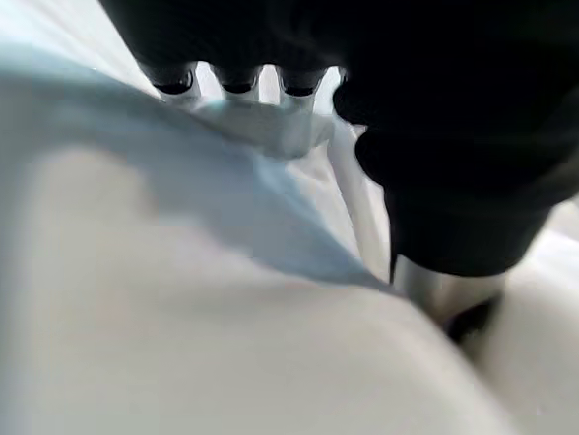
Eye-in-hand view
Judging by eye, the spot at (505, 299) is 0.097 metres from the camera.
Along the viewing axis, the spot at (19, 107) lies beyond the spot at (57, 227) by 0.028 metres.
From the lens, the spot at (345, 79) is about 0.066 metres away.
Seen from the camera, the spot at (149, 299) lies at a depth of 0.077 metres.
Going straight from the spot at (149, 299) to the spot at (345, 79) covers 0.069 metres.
Seen from the camera, the spot at (230, 398) lies at a depth of 0.063 metres.
